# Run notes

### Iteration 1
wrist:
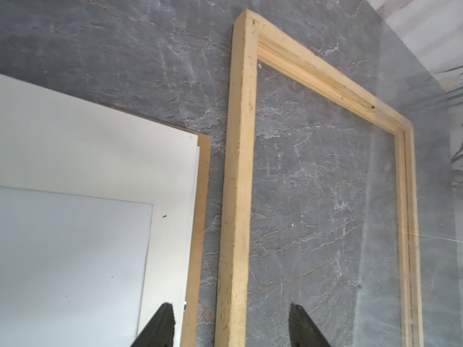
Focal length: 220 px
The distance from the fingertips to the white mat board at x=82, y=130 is 12.2 cm.

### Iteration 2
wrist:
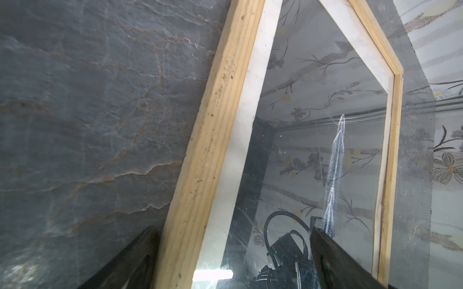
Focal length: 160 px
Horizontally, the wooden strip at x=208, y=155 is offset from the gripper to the left.
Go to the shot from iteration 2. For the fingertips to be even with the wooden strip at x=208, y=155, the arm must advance 2.0 cm.
